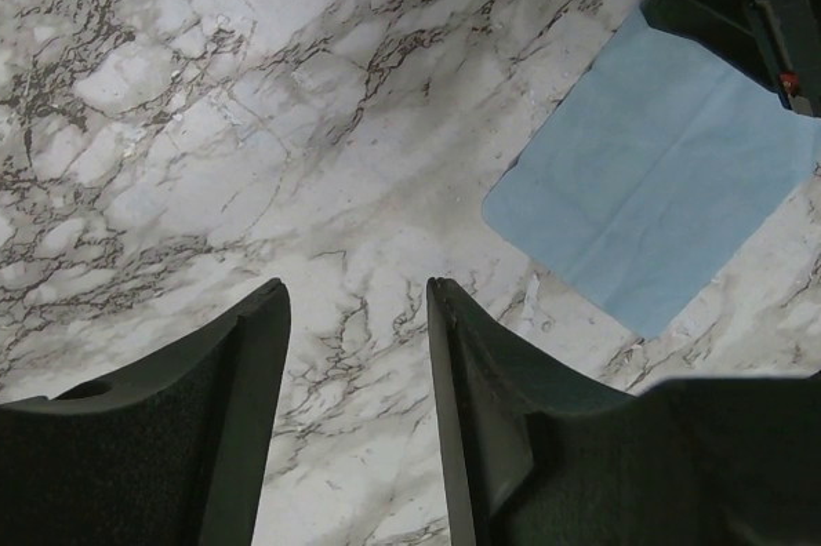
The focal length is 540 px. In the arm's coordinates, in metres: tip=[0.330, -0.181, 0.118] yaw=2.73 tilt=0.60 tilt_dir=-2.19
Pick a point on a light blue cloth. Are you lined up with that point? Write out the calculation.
Light blue cloth: at (665, 156)
Going straight down, the gripper lands at: (335, 199)
Gap right in the picture ≈ 0.162 m
Gap up in the picture ≈ 0.015 m
Picture right, in the arm's axes = (cos(yaw), sin(yaw)) = (cos(2.73), sin(2.73)) = (-0.916, 0.400)
Picture up, in the arm's axes = (-sin(yaw), cos(yaw)) = (-0.400, -0.916)
Move = gap right * picture right + gap up * picture up = 0.162 * (-0.916, 0.400) + 0.015 * (-0.400, -0.916) = (-0.154, 0.051) m
Goal = tip + move = (0.330, -0.181) + (-0.154, 0.051) = (0.176, -0.130) m
Distance to move = sqrt((-0.154)^2 + 0.051^2) = 0.162 m
Lined up (within 0.02 m)? 0.162 >= 0.02, so no
